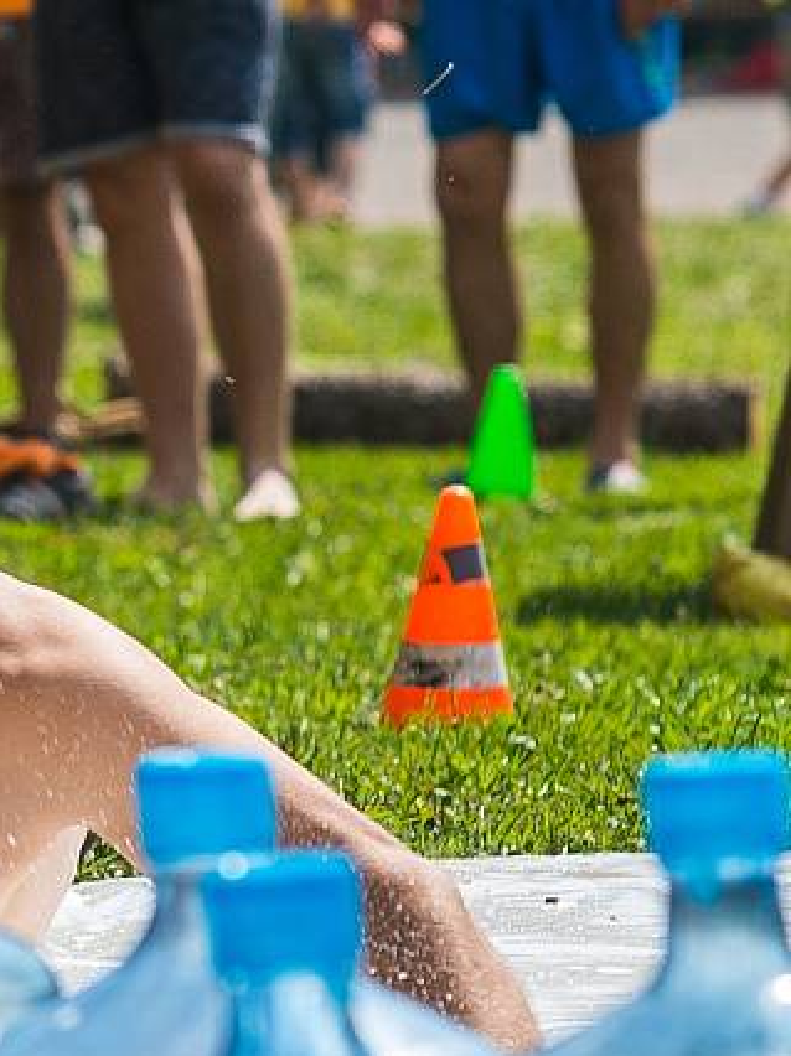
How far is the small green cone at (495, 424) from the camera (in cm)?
1585.1
